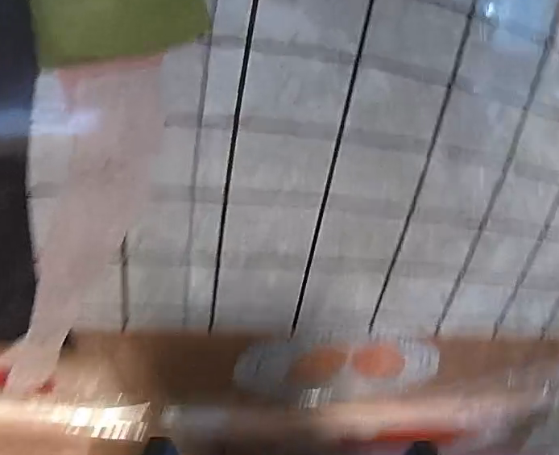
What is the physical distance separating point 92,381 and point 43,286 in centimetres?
6.3

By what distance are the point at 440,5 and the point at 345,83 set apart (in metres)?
0.049

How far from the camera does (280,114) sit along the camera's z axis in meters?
0.184

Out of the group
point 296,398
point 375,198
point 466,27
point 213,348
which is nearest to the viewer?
point 466,27

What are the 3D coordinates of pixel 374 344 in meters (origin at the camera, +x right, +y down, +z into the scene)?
(0.050, 0.061, 0.253)

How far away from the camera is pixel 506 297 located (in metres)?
0.252

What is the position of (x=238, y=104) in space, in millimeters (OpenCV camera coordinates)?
(-15, -46, 179)

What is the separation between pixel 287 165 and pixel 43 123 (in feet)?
0.313

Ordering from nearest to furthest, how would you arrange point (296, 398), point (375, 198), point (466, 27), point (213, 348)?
point (466, 27) → point (375, 198) → point (213, 348) → point (296, 398)

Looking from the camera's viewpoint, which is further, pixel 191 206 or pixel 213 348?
pixel 213 348

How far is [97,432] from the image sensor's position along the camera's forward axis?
242mm

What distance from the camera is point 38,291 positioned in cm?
20.4

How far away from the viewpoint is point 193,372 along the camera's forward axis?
0.243 metres

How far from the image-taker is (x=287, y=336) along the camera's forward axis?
241 mm

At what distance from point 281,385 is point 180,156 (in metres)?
0.138

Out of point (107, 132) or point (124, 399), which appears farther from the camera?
point (124, 399)

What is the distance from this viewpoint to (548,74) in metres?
0.188

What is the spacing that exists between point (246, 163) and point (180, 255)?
49 mm

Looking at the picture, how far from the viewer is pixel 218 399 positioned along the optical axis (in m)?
0.255

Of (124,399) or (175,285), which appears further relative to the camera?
(124,399)

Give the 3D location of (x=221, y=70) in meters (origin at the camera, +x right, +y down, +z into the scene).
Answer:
(-0.020, -0.057, 0.172)

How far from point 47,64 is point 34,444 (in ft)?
0.672

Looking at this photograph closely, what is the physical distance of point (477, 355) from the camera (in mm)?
273
